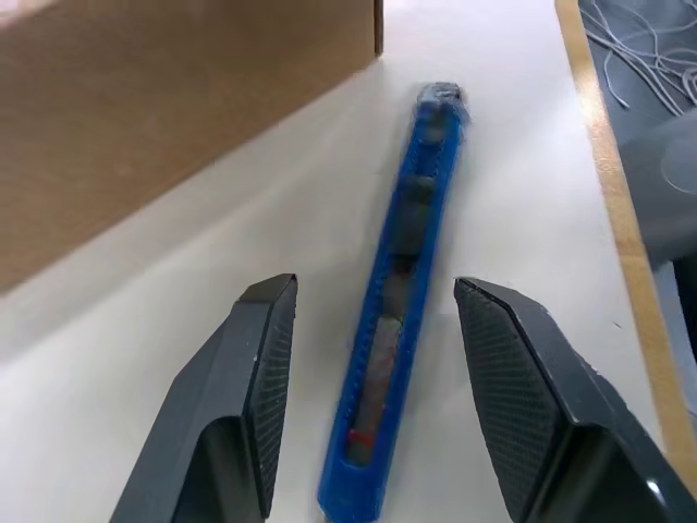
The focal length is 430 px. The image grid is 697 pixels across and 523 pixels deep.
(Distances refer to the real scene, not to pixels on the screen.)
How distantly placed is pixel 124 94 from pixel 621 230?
12.3cm

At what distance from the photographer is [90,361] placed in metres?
0.109

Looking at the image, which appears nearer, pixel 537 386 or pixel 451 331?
pixel 537 386

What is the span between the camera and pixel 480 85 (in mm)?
136

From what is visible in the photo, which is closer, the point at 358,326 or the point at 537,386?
the point at 537,386

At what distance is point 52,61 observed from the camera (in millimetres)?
82

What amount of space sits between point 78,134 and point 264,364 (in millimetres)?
71

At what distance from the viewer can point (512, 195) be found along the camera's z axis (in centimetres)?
11.6

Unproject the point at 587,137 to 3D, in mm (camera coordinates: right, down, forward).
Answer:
(69, -36, 123)

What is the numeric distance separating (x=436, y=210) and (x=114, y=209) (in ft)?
0.289

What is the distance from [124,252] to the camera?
0.122 meters

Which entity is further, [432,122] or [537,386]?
[432,122]

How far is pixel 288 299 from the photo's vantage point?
99mm

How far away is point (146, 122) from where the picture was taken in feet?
0.343

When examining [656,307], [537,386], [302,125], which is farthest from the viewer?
[302,125]

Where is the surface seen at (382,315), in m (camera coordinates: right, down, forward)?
(0.009, 0.012, 0.104)

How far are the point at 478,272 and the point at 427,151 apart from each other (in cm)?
4.0

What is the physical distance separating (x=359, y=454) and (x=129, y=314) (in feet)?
0.229

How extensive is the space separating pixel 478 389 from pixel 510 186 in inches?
2.20

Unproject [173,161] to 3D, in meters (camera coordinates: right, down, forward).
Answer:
(-0.048, -0.028, 0.119)

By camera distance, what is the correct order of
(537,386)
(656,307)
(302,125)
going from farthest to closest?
(302,125) > (656,307) > (537,386)

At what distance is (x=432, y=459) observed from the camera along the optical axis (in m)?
0.089

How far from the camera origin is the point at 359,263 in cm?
11.3
